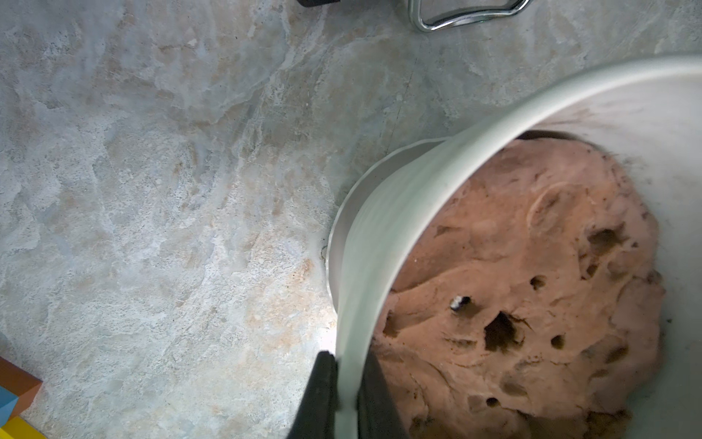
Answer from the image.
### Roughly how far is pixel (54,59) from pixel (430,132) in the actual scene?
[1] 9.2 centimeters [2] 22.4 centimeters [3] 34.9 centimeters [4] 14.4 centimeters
[3]

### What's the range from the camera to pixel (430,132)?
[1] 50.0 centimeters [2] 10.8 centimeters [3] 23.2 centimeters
[3]

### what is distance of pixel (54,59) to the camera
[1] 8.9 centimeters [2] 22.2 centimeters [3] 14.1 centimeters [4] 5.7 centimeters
[2]

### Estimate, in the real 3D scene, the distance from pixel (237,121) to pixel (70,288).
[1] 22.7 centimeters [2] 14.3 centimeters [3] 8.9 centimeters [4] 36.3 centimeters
[1]

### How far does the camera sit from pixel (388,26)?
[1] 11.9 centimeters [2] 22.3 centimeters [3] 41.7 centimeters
[2]

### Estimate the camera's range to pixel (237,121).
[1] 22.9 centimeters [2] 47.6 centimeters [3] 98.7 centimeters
[1]

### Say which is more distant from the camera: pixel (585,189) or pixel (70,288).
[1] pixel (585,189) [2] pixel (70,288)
[2]

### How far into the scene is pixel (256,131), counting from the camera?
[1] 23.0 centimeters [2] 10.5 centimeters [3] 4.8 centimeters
[1]

